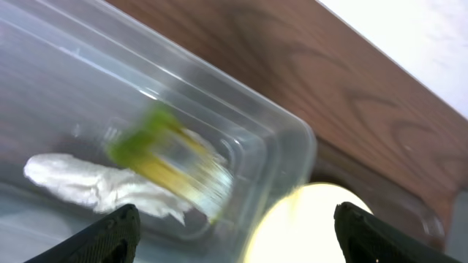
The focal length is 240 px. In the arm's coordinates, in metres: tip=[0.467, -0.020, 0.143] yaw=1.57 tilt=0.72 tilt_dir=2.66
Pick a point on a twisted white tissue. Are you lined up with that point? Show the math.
Twisted white tissue: at (93, 185)
Going straight down, the gripper lands at: (179, 191)
Offset right in the picture ≈ -0.067 m
Offset up in the picture ≈ 0.006 m
Picture right, in the arm's axes = (cos(yaw), sin(yaw)) = (cos(1.57), sin(1.57)) = (0.001, 1.000)
Picture up, in the arm's axes = (-sin(yaw), cos(yaw)) = (-1.000, 0.001)
Move = offset right · picture right + offset up · picture up = -0.067 · (0.001, 1.000) + 0.006 · (-1.000, 0.001) = (-0.006, -0.067) m
Target = tip + move = (0.467, -0.020) + (-0.006, -0.067) = (0.461, -0.087) m
Length of the move = √((-0.006)² + (-0.067)²) = 0.067 m
Lined up (within 0.02 m)? 0.067 ≥ 0.02, so no
